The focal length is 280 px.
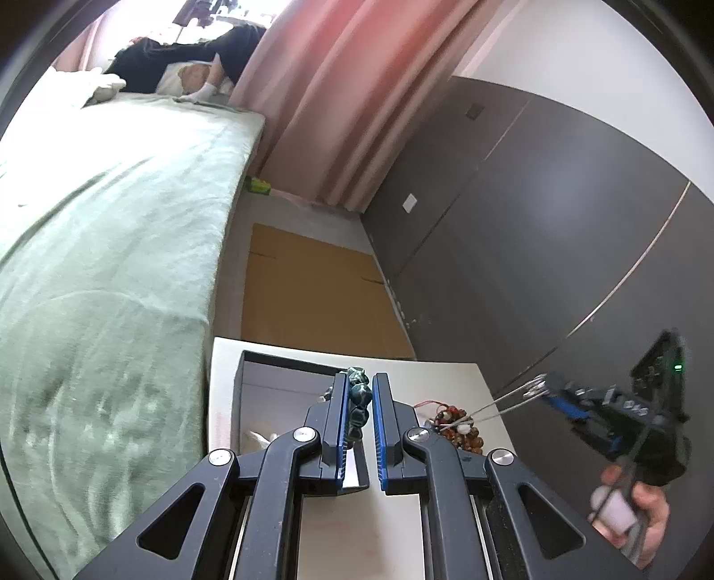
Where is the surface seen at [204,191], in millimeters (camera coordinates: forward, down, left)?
(445, -234, 306)

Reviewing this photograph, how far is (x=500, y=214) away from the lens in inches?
33.51

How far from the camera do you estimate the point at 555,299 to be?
0.65m

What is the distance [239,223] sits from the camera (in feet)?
3.75

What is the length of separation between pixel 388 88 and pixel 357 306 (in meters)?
1.17

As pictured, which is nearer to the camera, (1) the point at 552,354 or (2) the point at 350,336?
(1) the point at 552,354

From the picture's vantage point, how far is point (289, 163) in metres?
1.35

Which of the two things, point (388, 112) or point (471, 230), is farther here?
point (388, 112)

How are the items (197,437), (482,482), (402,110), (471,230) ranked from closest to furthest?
(482,482), (197,437), (471,230), (402,110)

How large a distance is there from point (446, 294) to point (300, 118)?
114.8 cm

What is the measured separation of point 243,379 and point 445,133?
1431 mm

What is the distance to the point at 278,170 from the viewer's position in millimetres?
1377

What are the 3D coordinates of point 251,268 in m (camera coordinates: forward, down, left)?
(1.002, -0.159, 0.418)

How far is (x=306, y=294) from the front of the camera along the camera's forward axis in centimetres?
106.0

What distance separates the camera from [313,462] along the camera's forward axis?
7.1cm

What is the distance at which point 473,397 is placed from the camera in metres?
0.41

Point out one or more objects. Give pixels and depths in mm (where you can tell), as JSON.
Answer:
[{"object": "open black box", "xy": [286, 361], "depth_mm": 238}, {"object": "dark green bead bracelet", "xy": [359, 401]}, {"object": "thin silver chain", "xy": [486, 408]}]

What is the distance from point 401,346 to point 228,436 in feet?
3.14
